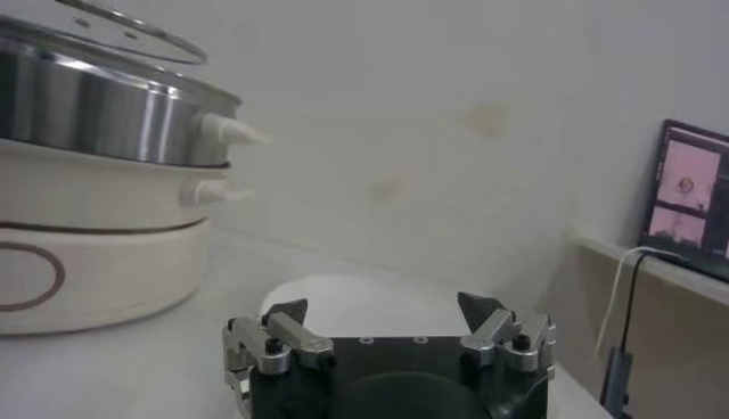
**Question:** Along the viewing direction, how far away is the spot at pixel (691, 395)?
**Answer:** 31 inches.

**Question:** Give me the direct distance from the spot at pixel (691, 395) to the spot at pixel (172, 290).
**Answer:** 40 inches.

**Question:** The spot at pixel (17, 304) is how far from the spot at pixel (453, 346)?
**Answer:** 12 inches.

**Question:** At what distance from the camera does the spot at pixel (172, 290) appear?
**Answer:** 14 inches.

